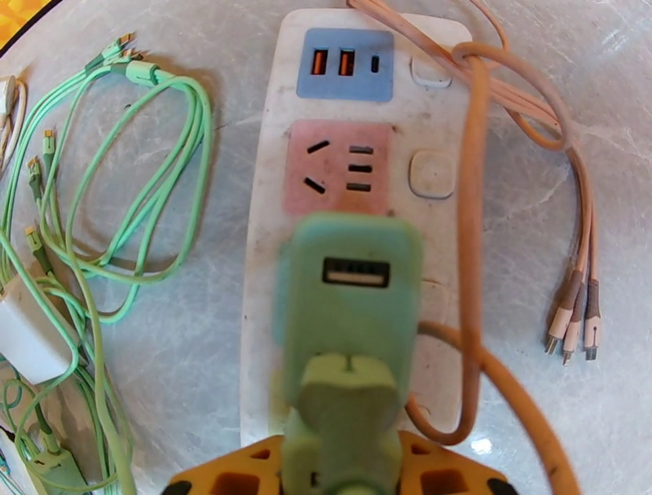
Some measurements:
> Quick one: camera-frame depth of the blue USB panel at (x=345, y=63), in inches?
Maybe 4.2 in.
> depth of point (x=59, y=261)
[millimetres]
Around 147 mm.
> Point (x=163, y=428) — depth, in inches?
Its depth is about 5.6 in.
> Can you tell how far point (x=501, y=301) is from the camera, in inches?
The depth is 5.3 in.
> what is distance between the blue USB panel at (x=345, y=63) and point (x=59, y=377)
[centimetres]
I'd say 19.9 cm.
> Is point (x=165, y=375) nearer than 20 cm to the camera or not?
yes
